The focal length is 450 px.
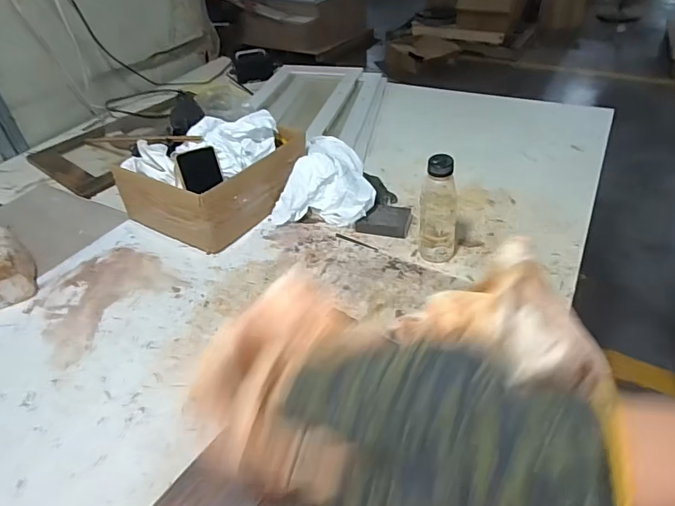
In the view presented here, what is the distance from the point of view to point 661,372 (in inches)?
61.01

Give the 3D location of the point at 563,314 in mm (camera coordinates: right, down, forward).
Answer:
(136, 37, 276)

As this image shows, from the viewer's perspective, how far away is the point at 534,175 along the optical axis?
1.065 meters

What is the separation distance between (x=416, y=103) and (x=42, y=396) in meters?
1.188

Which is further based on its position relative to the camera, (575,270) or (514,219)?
(514,219)

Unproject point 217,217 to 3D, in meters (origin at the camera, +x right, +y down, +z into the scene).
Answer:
(-0.221, -0.066, 0.826)

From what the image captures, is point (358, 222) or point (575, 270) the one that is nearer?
point (575, 270)

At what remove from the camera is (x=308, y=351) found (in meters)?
0.250

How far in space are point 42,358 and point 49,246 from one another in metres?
0.312

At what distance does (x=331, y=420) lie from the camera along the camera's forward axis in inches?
9.48

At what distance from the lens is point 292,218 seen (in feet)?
3.048

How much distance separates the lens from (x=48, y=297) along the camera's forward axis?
806 millimetres

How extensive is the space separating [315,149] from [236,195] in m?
0.256

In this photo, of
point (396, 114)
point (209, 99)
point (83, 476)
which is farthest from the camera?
point (396, 114)

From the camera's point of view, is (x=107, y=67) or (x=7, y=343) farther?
(x=107, y=67)

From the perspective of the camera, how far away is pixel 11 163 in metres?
1.225

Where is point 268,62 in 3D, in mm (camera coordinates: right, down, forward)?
(-248, -680, 1608)

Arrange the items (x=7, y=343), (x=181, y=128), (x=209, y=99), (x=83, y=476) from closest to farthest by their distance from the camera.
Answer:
(x=83, y=476) < (x=7, y=343) < (x=181, y=128) < (x=209, y=99)

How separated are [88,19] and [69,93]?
0.232 meters

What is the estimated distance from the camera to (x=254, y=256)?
857 mm

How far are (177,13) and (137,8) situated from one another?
199 millimetres

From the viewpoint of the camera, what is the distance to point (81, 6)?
1.295 m

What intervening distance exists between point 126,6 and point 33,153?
1.804 ft
